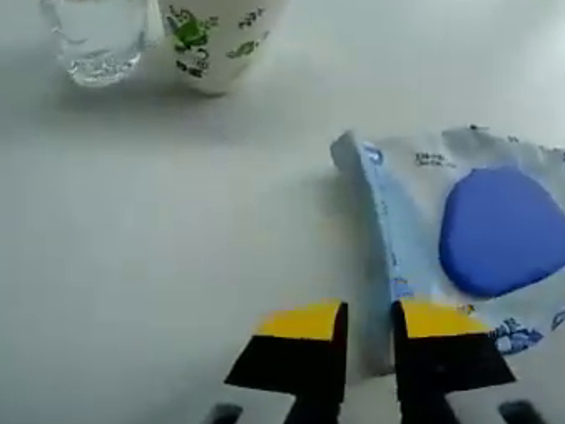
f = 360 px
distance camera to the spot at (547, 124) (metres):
0.231
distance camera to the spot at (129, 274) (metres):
0.139
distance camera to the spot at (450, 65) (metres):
0.229
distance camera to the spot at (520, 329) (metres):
0.150
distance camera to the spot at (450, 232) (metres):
0.158
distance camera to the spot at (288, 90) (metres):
0.189
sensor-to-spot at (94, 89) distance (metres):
0.166
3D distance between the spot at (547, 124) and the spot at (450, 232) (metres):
0.179
